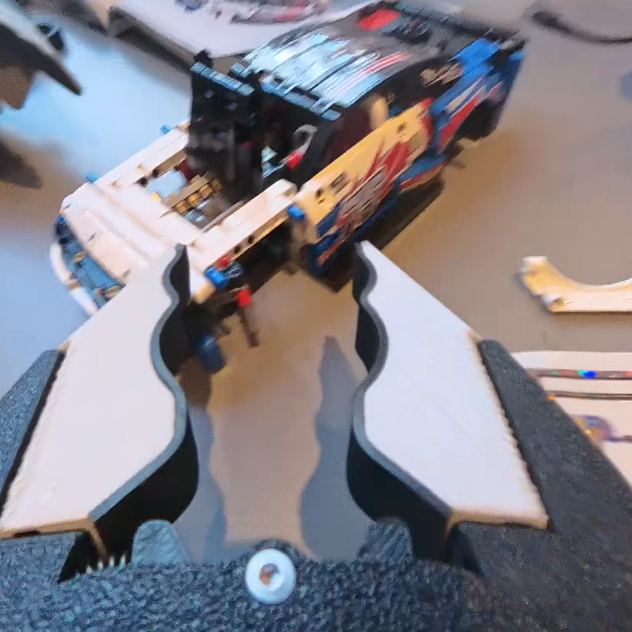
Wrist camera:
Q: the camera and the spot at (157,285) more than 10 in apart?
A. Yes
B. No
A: B
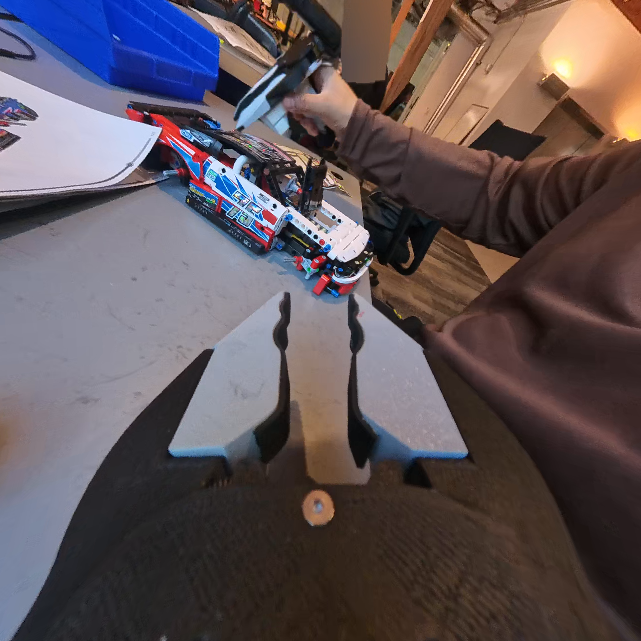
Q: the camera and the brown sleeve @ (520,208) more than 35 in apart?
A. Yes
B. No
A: B
